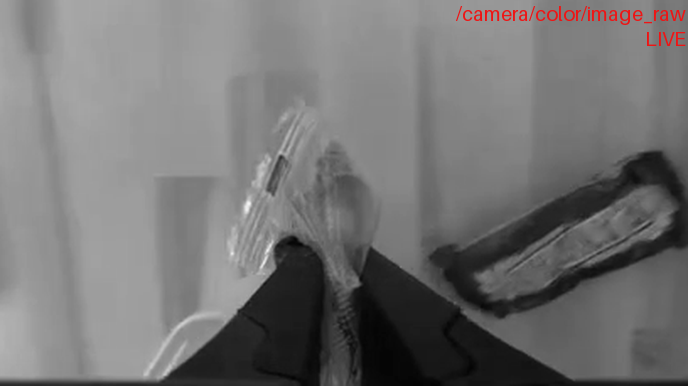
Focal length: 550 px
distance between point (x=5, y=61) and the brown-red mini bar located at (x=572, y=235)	27.8 centimeters
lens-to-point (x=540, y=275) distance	22.8 centimeters
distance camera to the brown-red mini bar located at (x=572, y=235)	22.3 centimeters
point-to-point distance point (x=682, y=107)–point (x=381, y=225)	12.8 centimeters
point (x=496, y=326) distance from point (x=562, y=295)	3.1 centimeters
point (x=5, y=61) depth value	26.2 centimeters
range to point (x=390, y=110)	24.2 centimeters
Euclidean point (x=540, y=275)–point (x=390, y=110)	9.1 centimeters
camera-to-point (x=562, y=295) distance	25.0 centimeters
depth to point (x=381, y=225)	25.4 centimeters
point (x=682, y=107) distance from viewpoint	22.7 centimeters
